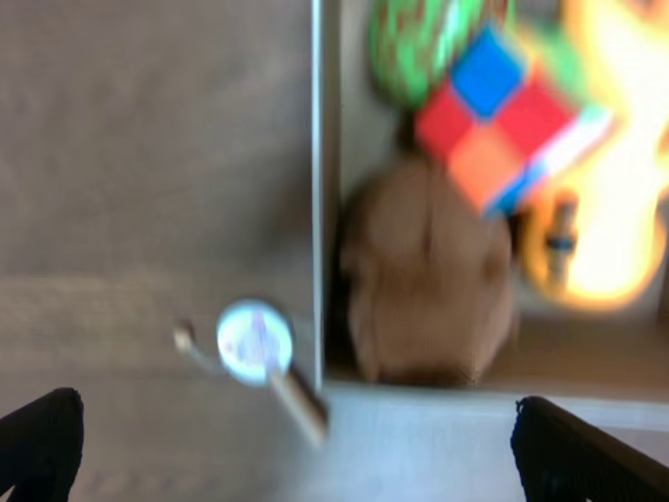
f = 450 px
(1) In this gripper-camera view, which is farther from the fingertips: the cube at <506, 115> or the brown plush at <429, 279>?
Solution: cube
(2) With the brown plush at <429, 279> as the reference, is the yellow toy at <620, 181> to its left or right in the image?
Solution: right
(3) Which way across the photo must the green toy at <414, 50> be dragged so that it reaches the yellow toy at <620, 181>? Answer right or left.
Solution: right
